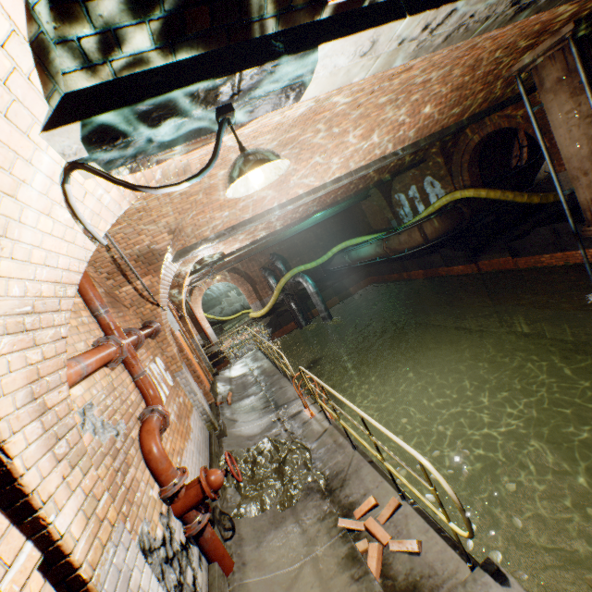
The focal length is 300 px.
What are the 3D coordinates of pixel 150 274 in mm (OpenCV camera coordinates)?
(-2707, -404, 5500)

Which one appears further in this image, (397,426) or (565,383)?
(397,426)

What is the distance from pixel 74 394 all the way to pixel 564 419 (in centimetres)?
1272

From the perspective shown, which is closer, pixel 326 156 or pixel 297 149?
pixel 297 149

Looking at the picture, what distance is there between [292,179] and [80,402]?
17.0 feet

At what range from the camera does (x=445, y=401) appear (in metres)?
12.8

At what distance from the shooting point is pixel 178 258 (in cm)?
625

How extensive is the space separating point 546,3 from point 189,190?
4.46 metres

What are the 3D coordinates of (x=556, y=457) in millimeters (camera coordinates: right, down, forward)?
(7470, 4631, 8492)

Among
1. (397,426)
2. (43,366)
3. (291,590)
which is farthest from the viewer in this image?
(397,426)

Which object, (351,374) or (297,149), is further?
(351,374)

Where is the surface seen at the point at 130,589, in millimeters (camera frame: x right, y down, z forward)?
(-953, 1695, 1708)

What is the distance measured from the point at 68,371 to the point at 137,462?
1281 mm

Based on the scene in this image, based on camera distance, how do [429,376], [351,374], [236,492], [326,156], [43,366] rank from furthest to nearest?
[351,374]
[429,376]
[326,156]
[236,492]
[43,366]

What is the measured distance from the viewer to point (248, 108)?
6.79 ft

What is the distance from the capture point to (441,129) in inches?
320

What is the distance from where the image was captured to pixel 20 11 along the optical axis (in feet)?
3.46

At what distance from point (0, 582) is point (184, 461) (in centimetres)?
323

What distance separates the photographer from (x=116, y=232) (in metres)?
4.38

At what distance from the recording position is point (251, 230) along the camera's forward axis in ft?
34.5

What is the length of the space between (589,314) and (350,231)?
15946mm

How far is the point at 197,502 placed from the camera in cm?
317

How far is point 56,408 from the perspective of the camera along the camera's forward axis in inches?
69.2
